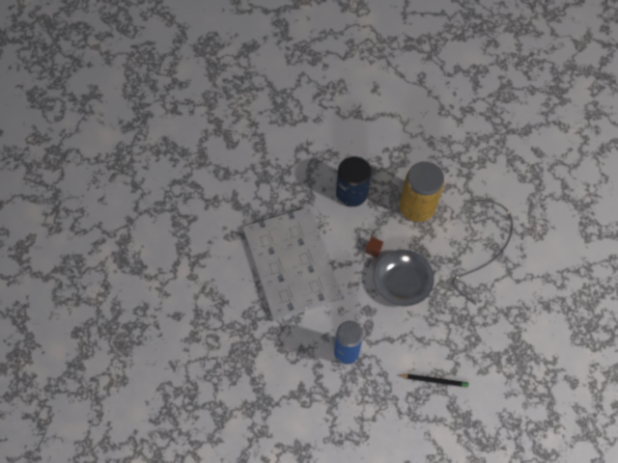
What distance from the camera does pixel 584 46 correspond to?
1.951 meters

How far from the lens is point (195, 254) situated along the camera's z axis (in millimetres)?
1695

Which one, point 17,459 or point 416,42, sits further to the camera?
point 416,42

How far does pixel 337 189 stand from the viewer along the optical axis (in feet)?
5.644

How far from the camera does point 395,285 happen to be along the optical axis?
1.664 metres

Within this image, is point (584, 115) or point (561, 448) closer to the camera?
point (561, 448)

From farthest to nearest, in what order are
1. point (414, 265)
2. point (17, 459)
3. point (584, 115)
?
point (584, 115), point (414, 265), point (17, 459)

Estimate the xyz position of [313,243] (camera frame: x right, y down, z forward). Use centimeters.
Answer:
(1.0, 2.7, 169.2)

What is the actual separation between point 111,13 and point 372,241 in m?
0.932

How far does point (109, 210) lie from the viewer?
1739mm

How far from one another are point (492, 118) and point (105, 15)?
1023 millimetres

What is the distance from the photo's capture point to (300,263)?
5.481 ft

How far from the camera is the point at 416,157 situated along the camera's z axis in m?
1.806

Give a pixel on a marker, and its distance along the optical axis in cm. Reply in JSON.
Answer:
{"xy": [435, 380], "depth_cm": 156.7}

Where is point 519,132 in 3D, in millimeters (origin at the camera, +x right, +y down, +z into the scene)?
(508, -239, 1839)

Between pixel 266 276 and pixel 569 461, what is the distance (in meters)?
0.721

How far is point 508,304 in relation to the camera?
1651 millimetres

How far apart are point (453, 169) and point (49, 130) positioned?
3.171ft
